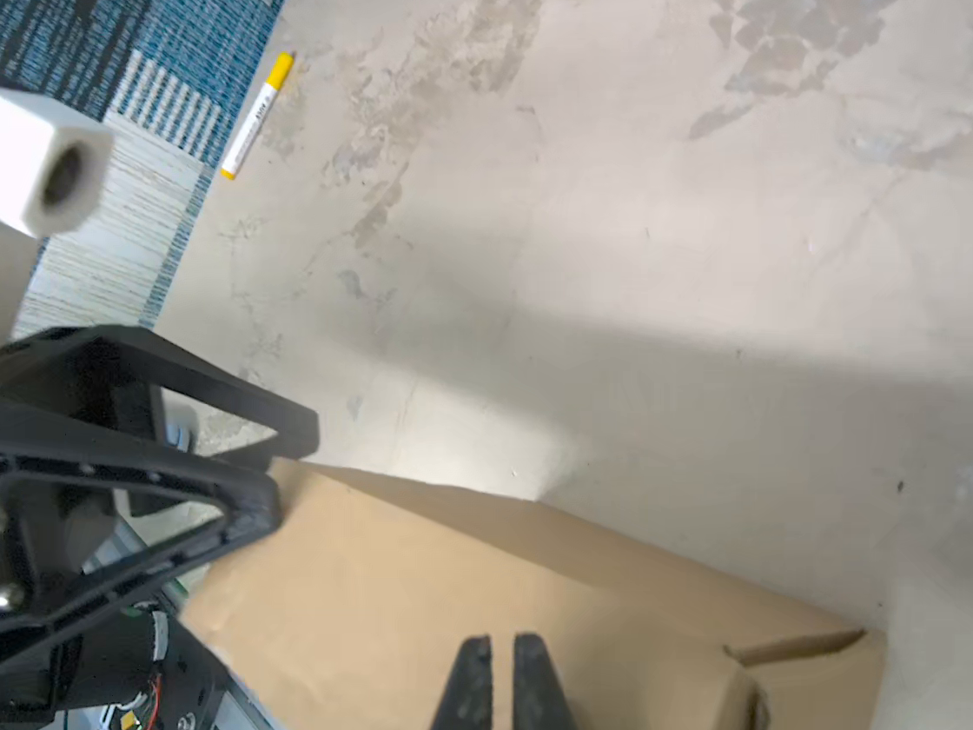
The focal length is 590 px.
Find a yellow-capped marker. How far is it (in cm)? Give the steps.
Pixel: (286, 60)
Endpoints: (225, 175), (287, 53)
Size in pixels = √((287 − 225)² + (175 − 53)²) = 137 px
Actual size ≈ 13.9 cm
Distance = focal length × actual size / size in pixels = 590 × 13.9 / 137 = 59.9 cm
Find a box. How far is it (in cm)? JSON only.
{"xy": [720, 683], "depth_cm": 9.5}
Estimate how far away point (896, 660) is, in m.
0.205
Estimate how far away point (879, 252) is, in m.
0.245
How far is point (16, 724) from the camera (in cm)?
36.3
